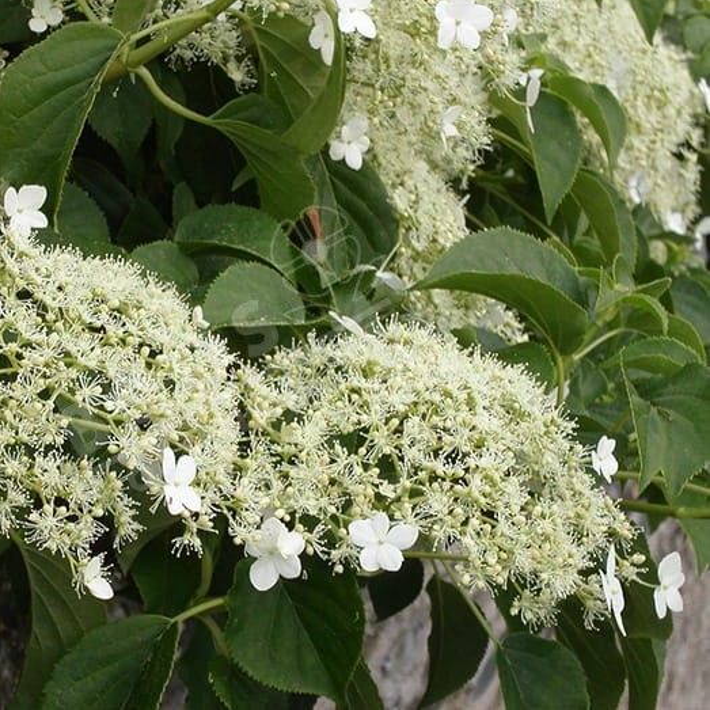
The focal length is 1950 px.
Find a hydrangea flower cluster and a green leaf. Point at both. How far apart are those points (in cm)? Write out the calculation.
Hydrangea flower cluster: pixel (425, 464), depth ≈ 66.4 cm
Green leaf: pixel (49, 106), depth ≈ 72.0 cm
Offset in the image plane ≈ 18.5 cm
Depth offset = 72.0 − 66.4 = 5.6 cm
Distance = √(offset in the image plane² + depth offset²) = √(18.5² + 5.6²) = 19.3 cm
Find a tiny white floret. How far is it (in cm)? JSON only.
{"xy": [612, 591], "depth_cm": 69.8}
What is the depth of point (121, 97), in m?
0.81
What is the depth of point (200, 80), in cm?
85.2
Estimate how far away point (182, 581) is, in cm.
72.4
